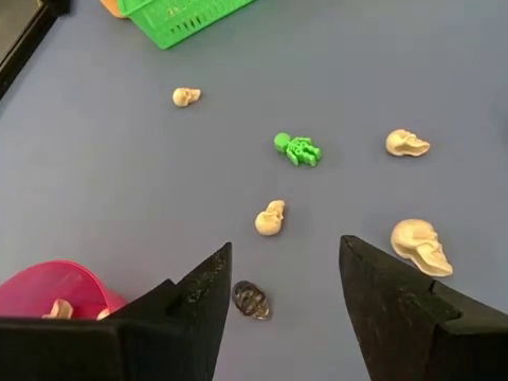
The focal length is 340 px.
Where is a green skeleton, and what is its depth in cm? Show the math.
Location: (298, 148)
Edges: (289, 158), (307, 137)
Size in the image = √((307 − 289)² + (158 − 137)²) = 28 px
Physical size ≈ 1.9 cm
Depth = focal length × physical size ÷ size in the image = 340 × 1.9 ÷ 28 = 23.1 cm
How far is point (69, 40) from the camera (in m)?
0.445
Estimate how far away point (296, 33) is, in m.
0.305
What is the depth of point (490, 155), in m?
0.200
